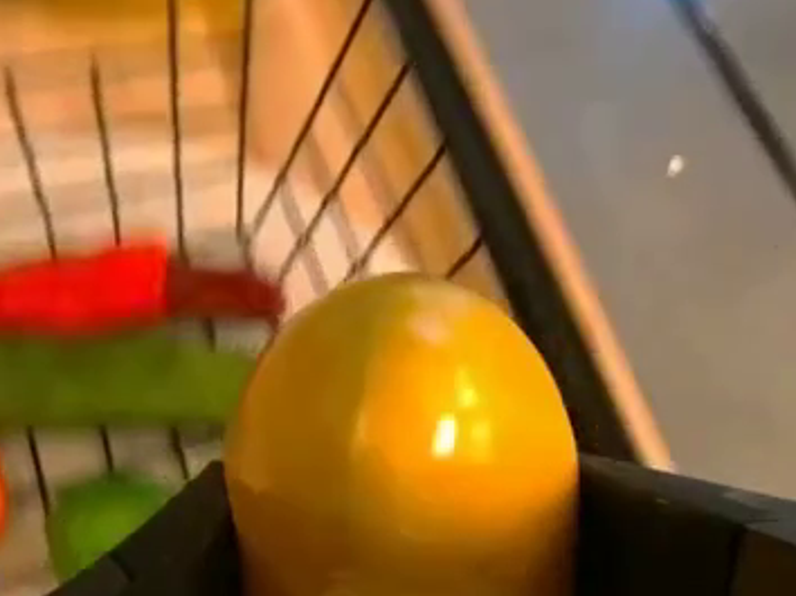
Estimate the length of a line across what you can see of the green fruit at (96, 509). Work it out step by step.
Real size ≈ 3.4 cm
Endpoints: (48, 546), (140, 477)
Apparent size = √((140 − 48)² + (546 − 477)²) = 115 px
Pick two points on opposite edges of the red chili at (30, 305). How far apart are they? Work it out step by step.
Real size ≈ 2.3 cm
Endpoints: (27, 263), (32, 330)
Apparent size = √((32 − 27)² + (330 − 263)²) = 67 px
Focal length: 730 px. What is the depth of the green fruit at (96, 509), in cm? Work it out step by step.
Distance = focal length × real size ÷ apparent size = 730 × 3.4 ÷ 115 = 21.6 cm
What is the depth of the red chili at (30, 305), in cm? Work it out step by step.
Distance = focal length × real size ÷ apparent size = 730 × 2.3 ÷ 67 = 25.1 cm
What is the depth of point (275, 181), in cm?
33.3
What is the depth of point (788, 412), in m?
1.438
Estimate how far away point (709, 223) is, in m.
1.597
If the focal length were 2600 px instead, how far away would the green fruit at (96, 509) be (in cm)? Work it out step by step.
Distance = focal length × real size ÷ apparent size = 2600 × 3.4 ÷ 115 = 76.9 cm
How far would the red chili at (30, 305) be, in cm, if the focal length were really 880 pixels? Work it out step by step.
Distance = focal length × real size ÷ apparent size = 880 × 2.3 ÷ 67 = 30.2 cm
